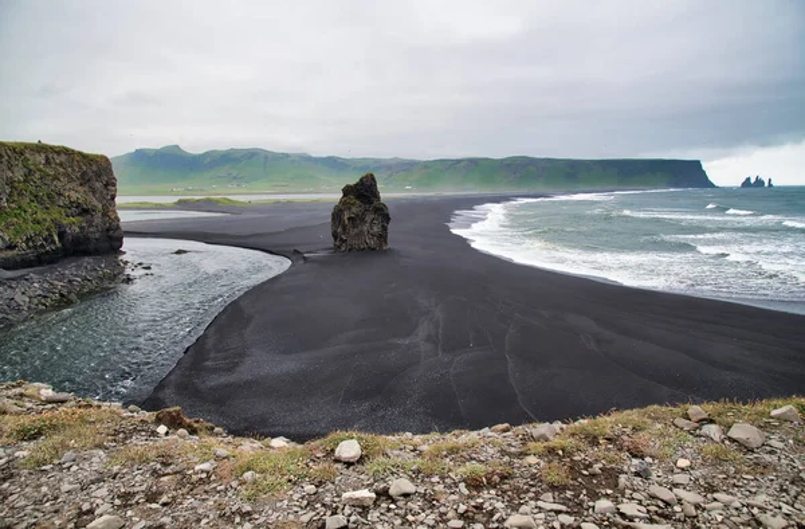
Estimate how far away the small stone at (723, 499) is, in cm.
506.6
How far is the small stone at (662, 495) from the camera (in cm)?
523.8
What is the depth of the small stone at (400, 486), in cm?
545.3
